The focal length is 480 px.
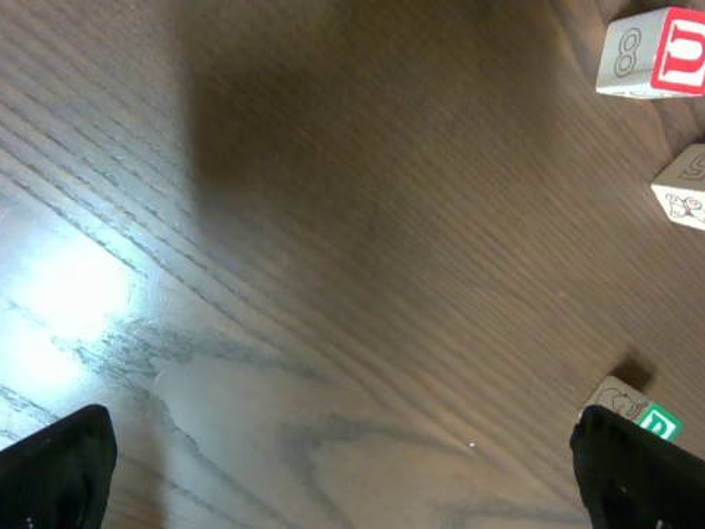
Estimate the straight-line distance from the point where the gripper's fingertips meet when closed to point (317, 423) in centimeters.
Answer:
14.5

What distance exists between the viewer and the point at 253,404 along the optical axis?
0.724 feet

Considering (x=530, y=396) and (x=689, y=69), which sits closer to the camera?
(x=689, y=69)

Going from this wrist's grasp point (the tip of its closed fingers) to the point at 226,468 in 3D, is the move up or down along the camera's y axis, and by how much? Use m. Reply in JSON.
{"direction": "down", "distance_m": 0.064}

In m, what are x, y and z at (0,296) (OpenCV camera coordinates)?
(-0.136, 0.012, 0.179)

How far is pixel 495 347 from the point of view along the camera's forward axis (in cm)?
24.9

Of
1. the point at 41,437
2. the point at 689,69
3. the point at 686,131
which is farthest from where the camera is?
the point at 686,131

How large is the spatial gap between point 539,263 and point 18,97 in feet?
0.764

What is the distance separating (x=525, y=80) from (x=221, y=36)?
0.131m

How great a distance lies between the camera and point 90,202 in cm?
17.9

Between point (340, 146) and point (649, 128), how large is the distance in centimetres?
15.7

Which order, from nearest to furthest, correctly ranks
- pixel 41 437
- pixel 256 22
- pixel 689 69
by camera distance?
pixel 41 437 → pixel 256 22 → pixel 689 69

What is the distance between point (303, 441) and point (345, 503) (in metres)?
0.048

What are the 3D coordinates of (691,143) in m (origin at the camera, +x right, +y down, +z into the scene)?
(0.173, -0.062, 0.246)

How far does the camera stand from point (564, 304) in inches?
9.97

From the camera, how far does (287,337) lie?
216 millimetres

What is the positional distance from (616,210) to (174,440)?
9.57 inches

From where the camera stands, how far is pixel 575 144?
228 mm

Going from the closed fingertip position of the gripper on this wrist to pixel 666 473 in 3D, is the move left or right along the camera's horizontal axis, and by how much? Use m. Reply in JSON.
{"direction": "right", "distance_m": 0.048}

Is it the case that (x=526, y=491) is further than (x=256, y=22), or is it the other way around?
(x=526, y=491)

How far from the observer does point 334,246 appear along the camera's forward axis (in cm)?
21.0

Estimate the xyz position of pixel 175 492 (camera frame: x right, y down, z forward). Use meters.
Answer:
(-0.084, 0.109, 0.223)

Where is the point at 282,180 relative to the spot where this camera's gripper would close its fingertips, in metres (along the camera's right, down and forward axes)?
(-0.025, -0.069, 0.101)

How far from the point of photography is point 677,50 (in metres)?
0.194

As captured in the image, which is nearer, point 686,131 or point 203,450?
point 203,450

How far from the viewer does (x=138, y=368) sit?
20.2cm

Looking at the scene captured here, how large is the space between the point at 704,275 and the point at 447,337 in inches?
6.30
